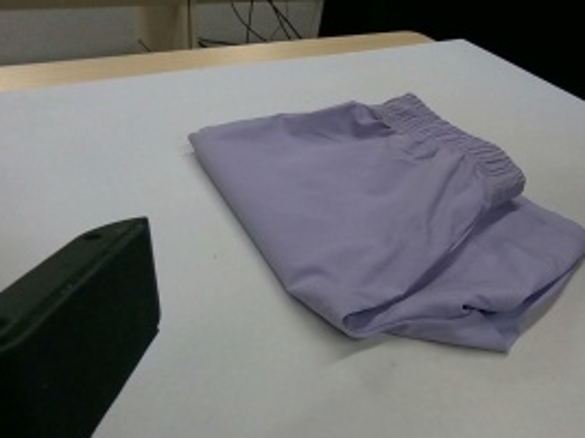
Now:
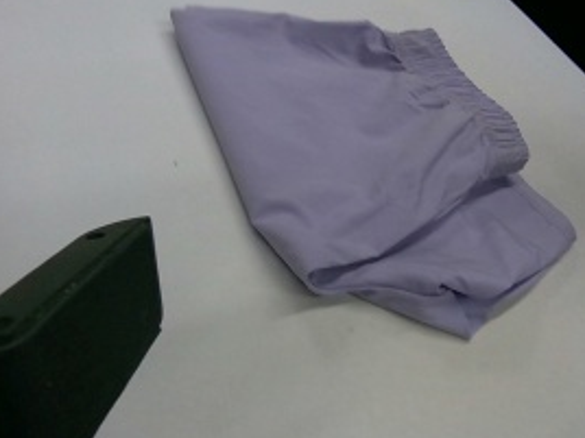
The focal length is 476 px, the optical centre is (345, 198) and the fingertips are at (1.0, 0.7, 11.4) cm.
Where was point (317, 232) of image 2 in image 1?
[345, 285]
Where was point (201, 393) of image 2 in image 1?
out of view
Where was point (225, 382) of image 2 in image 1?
[289, 429]
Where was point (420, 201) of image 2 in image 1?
[430, 239]
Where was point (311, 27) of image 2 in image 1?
[305, 118]
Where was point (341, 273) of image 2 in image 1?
[374, 315]
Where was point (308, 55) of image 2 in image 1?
[309, 141]
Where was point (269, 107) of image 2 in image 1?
[284, 192]
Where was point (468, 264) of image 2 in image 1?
[487, 284]
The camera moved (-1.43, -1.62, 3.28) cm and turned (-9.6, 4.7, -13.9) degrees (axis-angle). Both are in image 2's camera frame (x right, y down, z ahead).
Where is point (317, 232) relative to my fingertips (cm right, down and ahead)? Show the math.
Match in image 1: (345, 285)
Lens distortion: small
Without the rotation = (345, 285) rotated by (9.6, -4.7, 13.9) degrees = (295, 198)
Shift in y = 198 - 232 = -34 px
Pixels from centre = 198 - 198 = 0 px
Depth = (focal length × move down - pixels from centre × move ahead) / shift = (476 × (-1.62) - 0 × 3.28) / (-34) = (-771.12 - 0) / (-34) = -771.12 / (-34) = 22.7 cm
Right of the camera = (x - centre x) × depth / focal length = (317 - 345) × 22.7 / 476 = -1.3 cm
Down from the camera = (y - centre y) × depth / focal length = (232 - 198) × 22.7 / 476 = 1.6 cm
From the fingertips = (right, down, depth) - fingertips = (-1.3, 1.6, 22.7) - (1.0, 0.7, 11.4) = (-2.3, 0.9, 11.3) cm
Between the fingers? no
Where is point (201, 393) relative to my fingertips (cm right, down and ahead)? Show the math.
Match in image 1: out of view, so can't triangulate
Depth ≈ 17.7 cm
Right of the camera = (x - centre x) × depth / focal length = (201 - 345) × 17.7 / 476 = -5.4 cm
Down from the camera = (y - centre y) × depth / focal length = (393 - 198) × 17.7 / 476 = 7.3 cm
From the fingertips = (right, down, depth) - fingertips = (-5.4, 7.3, 17.7) - (1.0, 0.7, 11.4) = (-6.4, 6.6, 6.3) cm
Between the fingers? no
